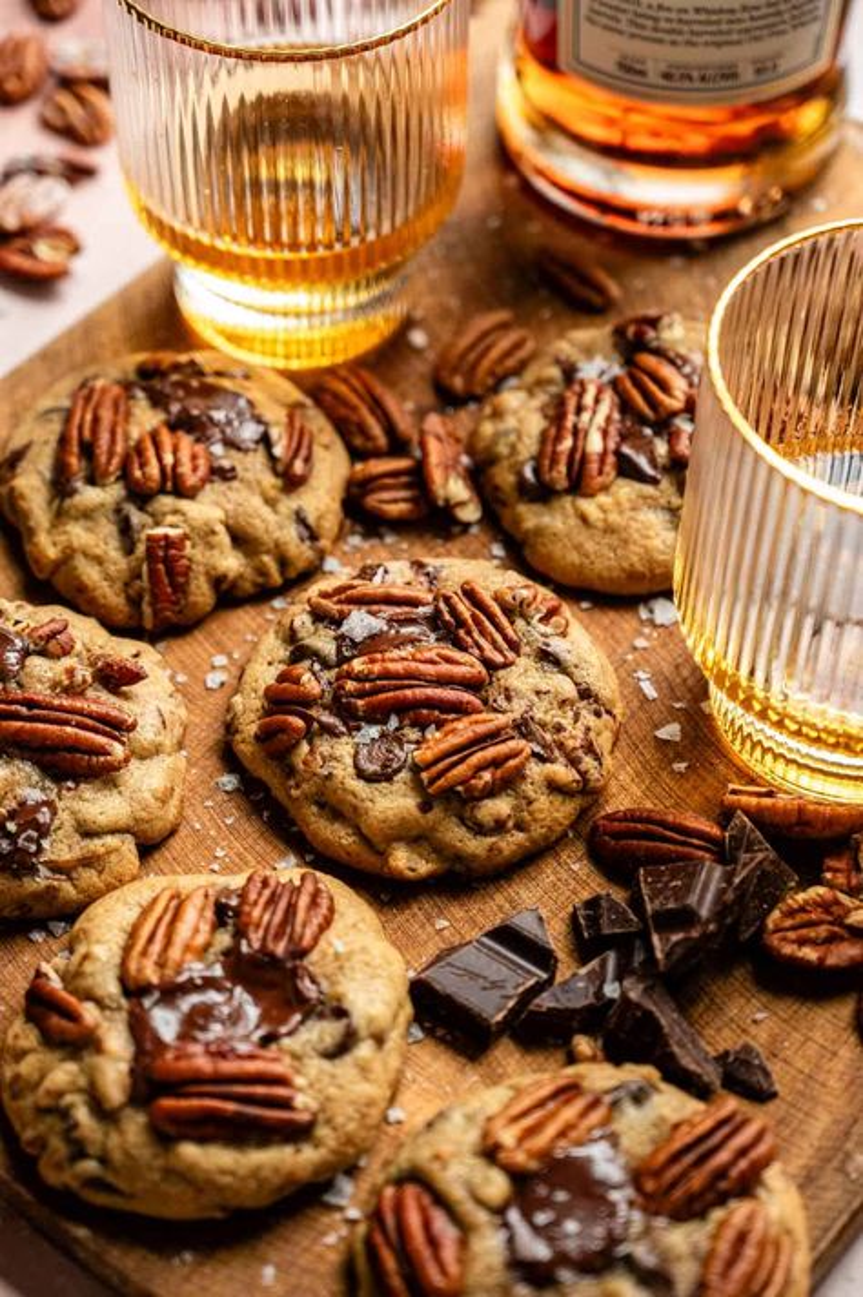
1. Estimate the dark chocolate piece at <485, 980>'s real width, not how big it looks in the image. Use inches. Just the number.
0.7
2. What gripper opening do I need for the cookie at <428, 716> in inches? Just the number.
3.0
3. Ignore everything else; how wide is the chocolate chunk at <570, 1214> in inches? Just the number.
1.1
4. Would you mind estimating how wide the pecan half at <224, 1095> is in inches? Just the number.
0.6
